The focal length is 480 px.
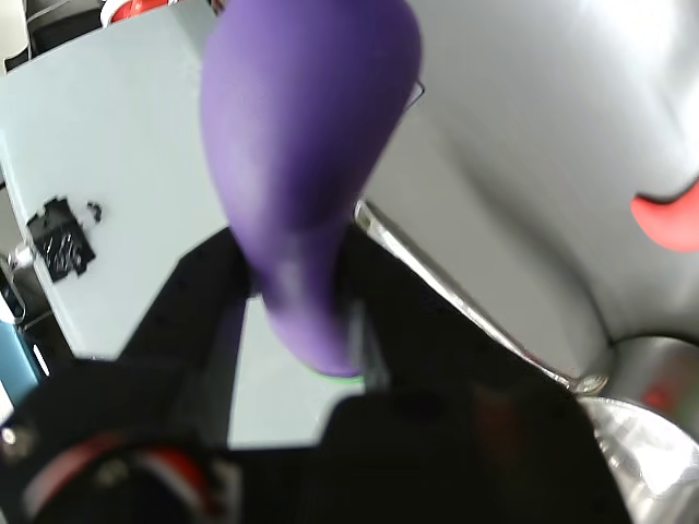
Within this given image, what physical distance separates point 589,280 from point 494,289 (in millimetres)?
124

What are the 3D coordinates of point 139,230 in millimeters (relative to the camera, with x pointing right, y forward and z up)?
(-238, 525, 41)

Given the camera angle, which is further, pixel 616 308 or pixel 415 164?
pixel 415 164

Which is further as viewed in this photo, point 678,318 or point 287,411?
point 287,411

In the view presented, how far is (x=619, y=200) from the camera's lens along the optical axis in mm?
292

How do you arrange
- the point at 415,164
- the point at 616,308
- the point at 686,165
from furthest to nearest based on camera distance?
1. the point at 415,164
2. the point at 616,308
3. the point at 686,165

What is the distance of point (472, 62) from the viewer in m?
0.346

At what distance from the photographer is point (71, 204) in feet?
1.625

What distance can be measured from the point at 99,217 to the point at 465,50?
17.36 inches

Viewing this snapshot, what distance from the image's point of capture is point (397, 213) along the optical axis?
0.540m

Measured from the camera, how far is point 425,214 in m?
0.500

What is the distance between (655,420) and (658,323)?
90 mm

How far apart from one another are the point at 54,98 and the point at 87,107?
5.9 cm

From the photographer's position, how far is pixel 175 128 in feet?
1.867

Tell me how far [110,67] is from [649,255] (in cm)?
67.2

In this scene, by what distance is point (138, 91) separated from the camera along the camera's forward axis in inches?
22.05

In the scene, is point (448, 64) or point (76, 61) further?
point (76, 61)

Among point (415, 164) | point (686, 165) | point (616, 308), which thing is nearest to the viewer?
point (686, 165)

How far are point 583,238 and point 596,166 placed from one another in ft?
0.215

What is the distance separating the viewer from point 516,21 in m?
0.290

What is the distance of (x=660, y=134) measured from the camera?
0.778 feet

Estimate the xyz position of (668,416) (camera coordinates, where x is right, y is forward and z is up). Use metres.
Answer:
(0.221, 0.231, -0.101)

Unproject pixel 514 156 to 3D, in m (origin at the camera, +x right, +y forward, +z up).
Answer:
(0.146, 0.361, 0.090)
